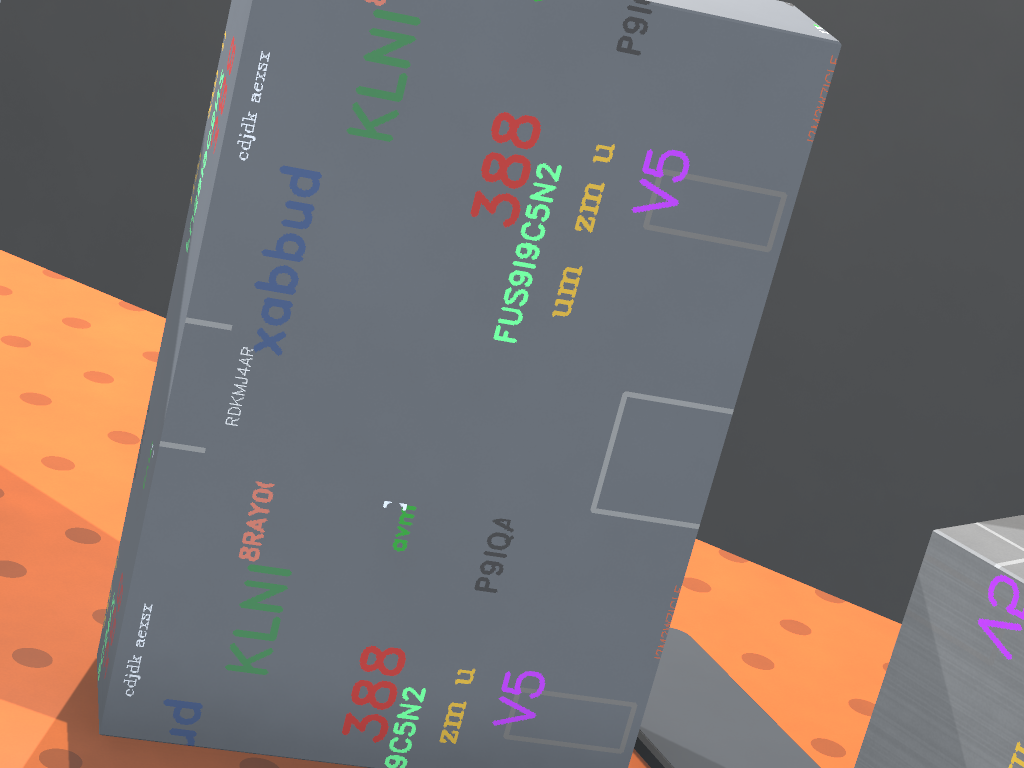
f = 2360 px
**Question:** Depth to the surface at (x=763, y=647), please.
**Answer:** 1016 mm

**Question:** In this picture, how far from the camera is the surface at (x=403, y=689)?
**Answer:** 827 mm

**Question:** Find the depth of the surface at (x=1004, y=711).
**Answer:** 714 mm

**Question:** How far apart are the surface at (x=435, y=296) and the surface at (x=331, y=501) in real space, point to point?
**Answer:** 80 mm

